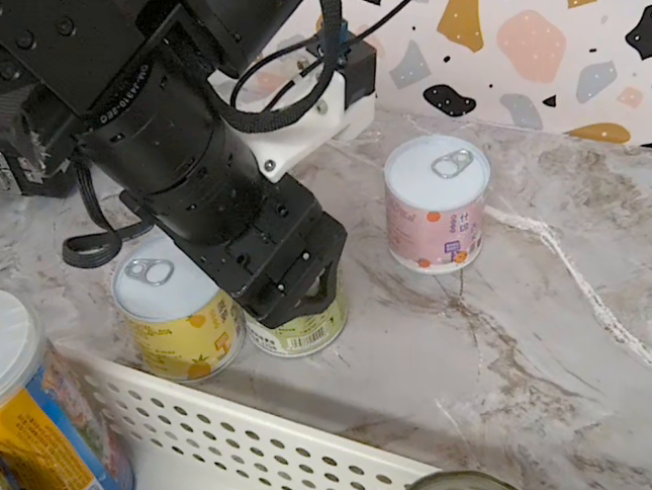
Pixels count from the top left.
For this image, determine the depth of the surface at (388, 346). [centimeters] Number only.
46.8
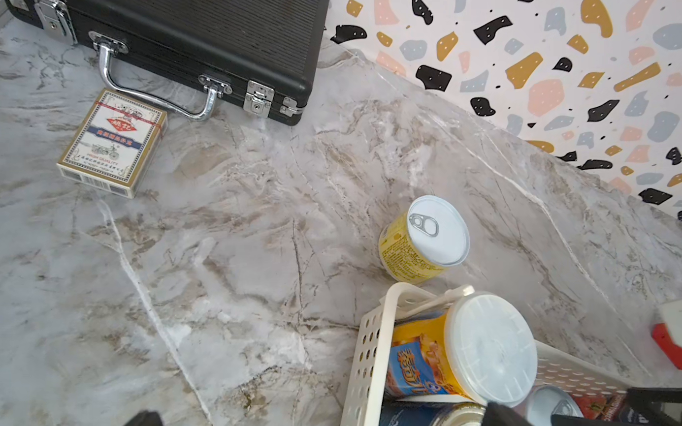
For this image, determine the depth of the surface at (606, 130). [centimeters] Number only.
58.5
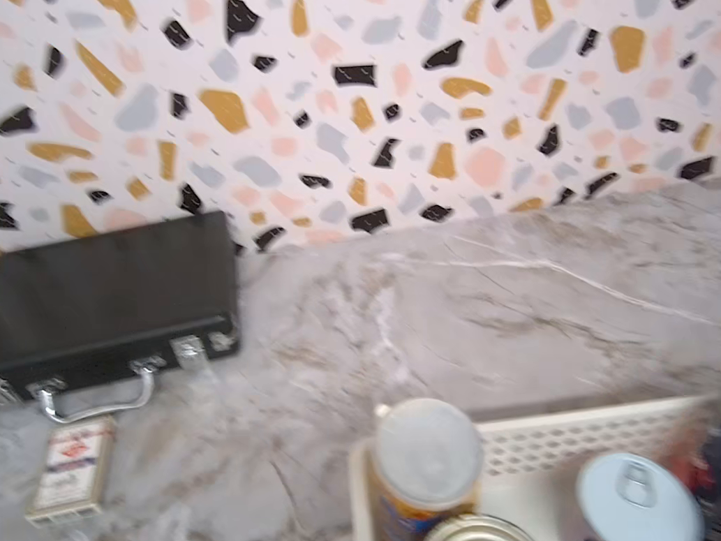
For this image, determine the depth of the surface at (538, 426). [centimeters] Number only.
34.9
